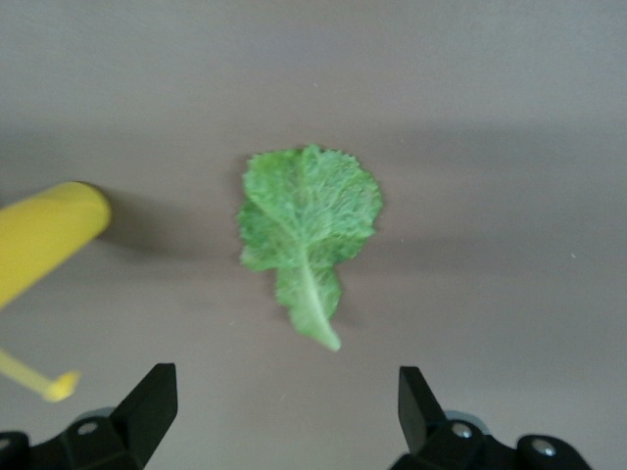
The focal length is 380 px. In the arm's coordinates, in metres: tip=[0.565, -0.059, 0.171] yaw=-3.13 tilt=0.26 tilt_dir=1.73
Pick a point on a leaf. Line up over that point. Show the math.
Leaf: pixel (309, 225)
Going straight down, the gripper lands at: (292, 241)
Gap right in the image ≈ 0.013 m
Gap up in the image ≈ 0.013 m
Image right, in the arm's axes = (cos(yaw), sin(yaw)) = (cos(-3.13), sin(-3.13)) = (-1.000, -0.012)
Image up, in the arm's axes = (-sin(yaw), cos(yaw)) = (0.012, -1.000)
Move = gap right × image right + gap up × image up = 0.013 × (-1.000, -0.012) + 0.013 × (0.012, -1.000) = (-0.013, -0.013) m
Target = tip + move = (0.565, -0.059) + (-0.013, -0.013) = (0.552, -0.072) m
Length of the move = √((-0.013)² + (-0.013)²) = 0.018 m
Lined up to begin with (within 0.02 m)? 0.018 < 0.02, so yes
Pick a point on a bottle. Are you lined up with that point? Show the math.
Bottle: pixel (44, 240)
Going straight down, the gripper lands at: (292, 241)
Gap right in the image ≈ -0.153 m
Gap up in the image ≈ 0.029 m
Image right, in the arm's axes = (cos(yaw), sin(yaw)) = (cos(-3.13), sin(-3.13)) = (-1.000, -0.012)
Image up, in the arm's axes = (-sin(yaw), cos(yaw)) = (0.012, -1.000)
Move = gap right × image right + gap up × image up = -0.153 × (-1.000, -0.012) + 0.029 × (0.012, -1.000) = (0.153, -0.027) m
Target = tip + move = (0.565, -0.059) + (0.153, -0.027) = (0.718, -0.086) m
Length of the move = √(0.153² + (-0.027)²) = 0.155 m
Lined up (within 0.02 m)? 0.155 ≥ 0.02, so no
